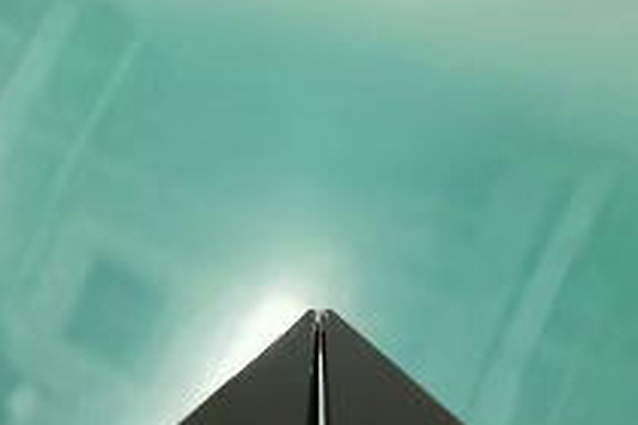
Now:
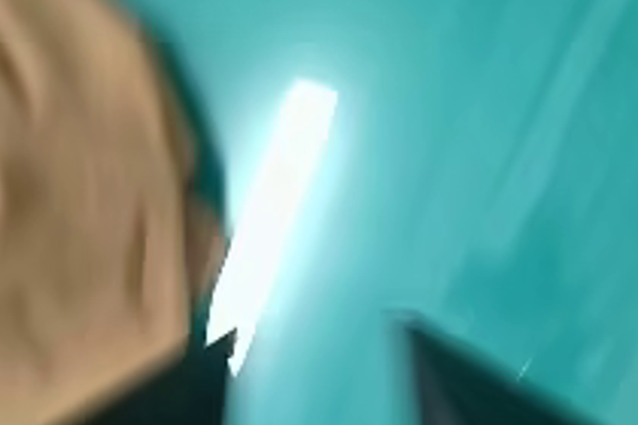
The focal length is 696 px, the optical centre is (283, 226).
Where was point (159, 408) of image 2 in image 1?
on the gripper
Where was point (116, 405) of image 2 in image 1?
on the gripper
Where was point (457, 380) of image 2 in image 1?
on the gripper
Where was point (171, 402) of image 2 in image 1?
on the gripper
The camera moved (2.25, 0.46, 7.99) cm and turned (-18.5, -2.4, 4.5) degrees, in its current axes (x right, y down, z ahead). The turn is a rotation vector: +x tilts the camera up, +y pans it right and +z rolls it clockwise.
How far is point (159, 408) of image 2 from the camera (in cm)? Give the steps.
Same point in image 1: it moves with the camera, so can't triangulate
Depth ≈ 11.4 cm
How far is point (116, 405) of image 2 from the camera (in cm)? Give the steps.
Same point in image 1: it moves with the camera, so can't triangulate
Depth ≈ 11.5 cm
